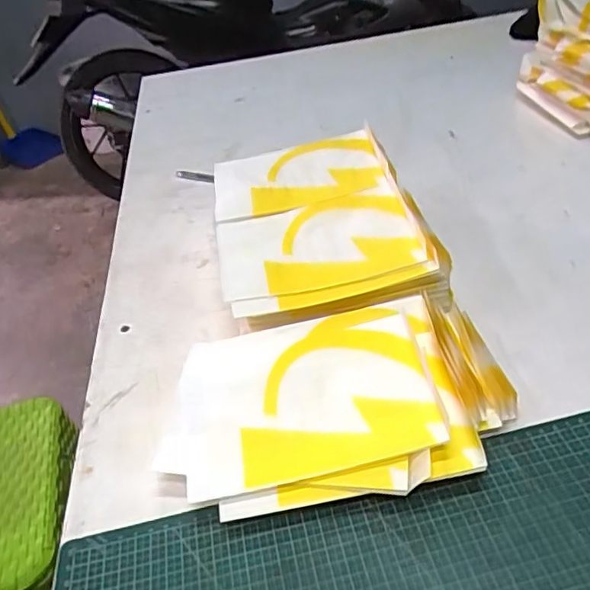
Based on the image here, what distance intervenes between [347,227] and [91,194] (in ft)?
6.97

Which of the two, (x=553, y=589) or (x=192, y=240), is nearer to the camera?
(x=553, y=589)

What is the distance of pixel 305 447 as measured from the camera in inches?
15.03

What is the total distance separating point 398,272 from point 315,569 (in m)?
0.24

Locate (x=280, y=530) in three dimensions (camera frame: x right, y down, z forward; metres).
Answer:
(-0.010, 0.152, 0.365)

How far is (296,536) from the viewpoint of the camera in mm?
363

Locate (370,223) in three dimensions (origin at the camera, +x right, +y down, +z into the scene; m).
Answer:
(0.070, -0.065, 0.519)

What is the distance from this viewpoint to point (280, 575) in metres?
0.34

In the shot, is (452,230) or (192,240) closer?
(452,230)

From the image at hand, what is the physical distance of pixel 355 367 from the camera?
41.3 cm

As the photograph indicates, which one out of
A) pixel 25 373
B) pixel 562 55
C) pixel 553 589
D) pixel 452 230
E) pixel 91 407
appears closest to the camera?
pixel 553 589

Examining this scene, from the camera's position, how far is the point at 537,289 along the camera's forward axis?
1.722ft

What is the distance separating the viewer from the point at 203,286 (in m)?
0.59

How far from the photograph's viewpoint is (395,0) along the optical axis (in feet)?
6.84

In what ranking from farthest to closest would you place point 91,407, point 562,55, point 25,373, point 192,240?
point 25,373, point 562,55, point 192,240, point 91,407

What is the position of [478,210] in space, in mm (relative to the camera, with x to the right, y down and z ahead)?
(204, -95, 629)

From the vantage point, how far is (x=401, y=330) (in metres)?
0.43

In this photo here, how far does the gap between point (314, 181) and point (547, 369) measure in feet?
0.94

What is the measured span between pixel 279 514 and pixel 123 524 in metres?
0.11

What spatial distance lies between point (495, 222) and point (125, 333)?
1.308 ft

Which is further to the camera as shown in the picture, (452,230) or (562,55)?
(562,55)

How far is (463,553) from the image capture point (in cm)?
34.1

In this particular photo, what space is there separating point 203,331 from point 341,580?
0.27 m
